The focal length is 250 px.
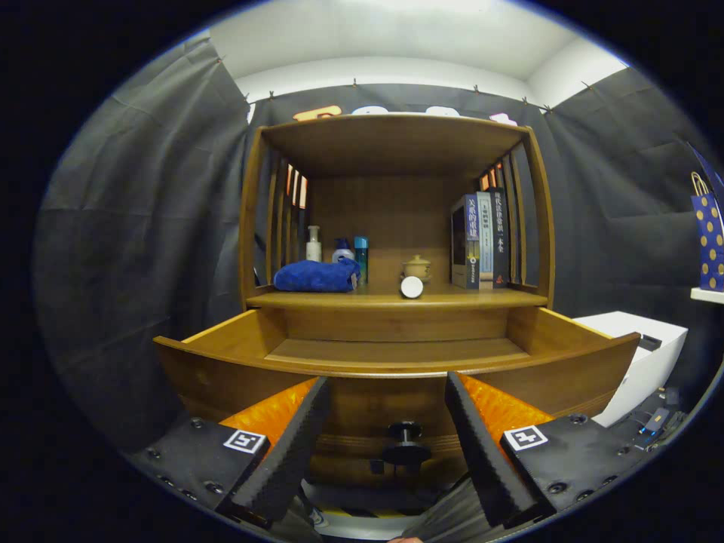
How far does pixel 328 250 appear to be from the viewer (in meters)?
0.787

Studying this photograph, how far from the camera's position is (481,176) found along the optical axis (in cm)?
65.5

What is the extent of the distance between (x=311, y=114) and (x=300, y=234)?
1.219 metres

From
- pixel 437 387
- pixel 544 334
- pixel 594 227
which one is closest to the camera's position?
pixel 437 387

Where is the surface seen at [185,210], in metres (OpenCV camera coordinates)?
(-0.831, -0.329, 0.898)

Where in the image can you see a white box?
(643, 354)

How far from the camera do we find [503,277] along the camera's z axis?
20.31 inches

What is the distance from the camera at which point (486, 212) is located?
51.6cm

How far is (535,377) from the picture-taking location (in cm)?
14.5

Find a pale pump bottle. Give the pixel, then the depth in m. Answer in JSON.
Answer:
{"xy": [314, 245], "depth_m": 0.740}

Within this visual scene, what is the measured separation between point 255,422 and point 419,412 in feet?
0.400

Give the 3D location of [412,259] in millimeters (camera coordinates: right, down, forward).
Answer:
(154, -45, 752)

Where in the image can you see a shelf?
[718,297]

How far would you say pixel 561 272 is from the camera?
101.5 cm

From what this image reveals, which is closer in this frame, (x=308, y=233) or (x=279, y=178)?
(x=279, y=178)

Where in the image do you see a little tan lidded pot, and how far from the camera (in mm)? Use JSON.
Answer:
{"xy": [417, 267], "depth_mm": 658}

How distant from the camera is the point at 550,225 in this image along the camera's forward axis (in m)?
0.344

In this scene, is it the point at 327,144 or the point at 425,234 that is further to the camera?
the point at 425,234

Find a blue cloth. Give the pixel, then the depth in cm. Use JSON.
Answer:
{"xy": [316, 275], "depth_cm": 52.4}

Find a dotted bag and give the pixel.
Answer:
(712, 240)

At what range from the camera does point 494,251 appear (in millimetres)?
517

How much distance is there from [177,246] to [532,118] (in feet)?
7.284

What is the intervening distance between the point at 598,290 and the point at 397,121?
144.5cm
